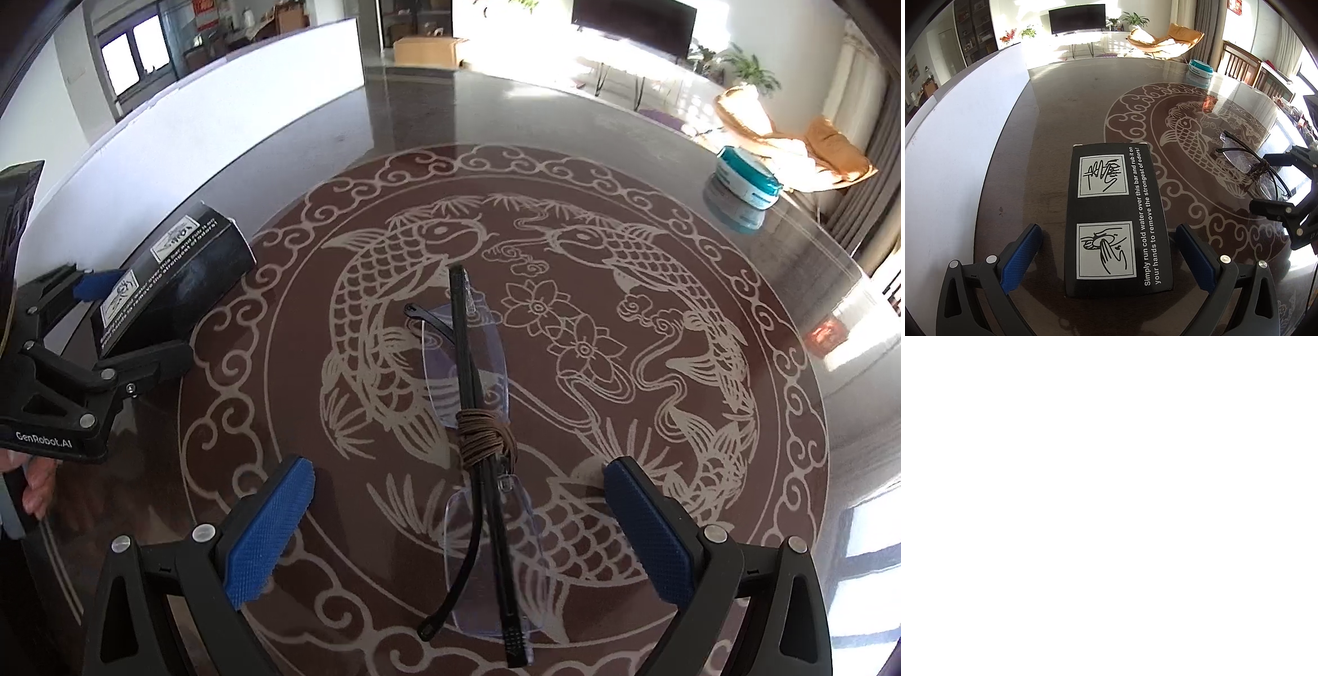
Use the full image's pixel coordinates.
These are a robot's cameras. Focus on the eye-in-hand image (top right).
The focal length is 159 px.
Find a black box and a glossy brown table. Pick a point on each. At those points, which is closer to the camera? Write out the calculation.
Black box: pixel (1115, 214), depth ≈ 9.1 cm
Glossy brown table: pixel (1072, 103), depth ≈ 20.1 cm
Depths: 9.1 < 20.1
Closer: black box
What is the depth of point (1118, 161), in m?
0.112
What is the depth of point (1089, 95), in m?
0.212
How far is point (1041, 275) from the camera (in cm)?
9.2
